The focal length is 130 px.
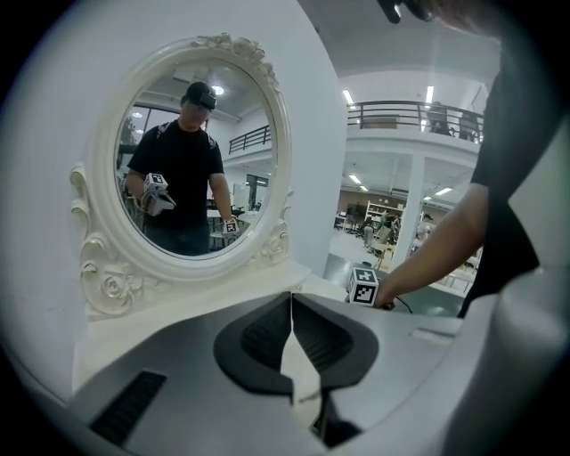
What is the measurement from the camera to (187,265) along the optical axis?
28.2cm

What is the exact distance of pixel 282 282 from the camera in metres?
0.47

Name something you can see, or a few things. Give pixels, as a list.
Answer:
- oval mirror (192,169)

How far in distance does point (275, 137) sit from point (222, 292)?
1.808 feet

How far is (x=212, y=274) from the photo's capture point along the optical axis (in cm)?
33.4

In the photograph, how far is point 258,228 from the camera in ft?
1.52

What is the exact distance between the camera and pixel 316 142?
63.8cm

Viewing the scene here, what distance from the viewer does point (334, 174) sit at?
0.94m

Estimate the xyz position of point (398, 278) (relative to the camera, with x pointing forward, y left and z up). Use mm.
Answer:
(269, -279, -129)

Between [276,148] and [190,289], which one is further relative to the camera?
[276,148]

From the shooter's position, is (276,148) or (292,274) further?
(292,274)

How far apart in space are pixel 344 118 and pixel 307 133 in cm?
69.6

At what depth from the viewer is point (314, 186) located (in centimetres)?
72.4

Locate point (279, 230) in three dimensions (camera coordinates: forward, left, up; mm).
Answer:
(541, 33, -13)

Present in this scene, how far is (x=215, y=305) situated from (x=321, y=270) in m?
1.10

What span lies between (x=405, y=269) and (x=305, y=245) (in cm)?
57.1

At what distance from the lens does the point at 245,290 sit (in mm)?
391

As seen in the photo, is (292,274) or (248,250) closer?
(248,250)
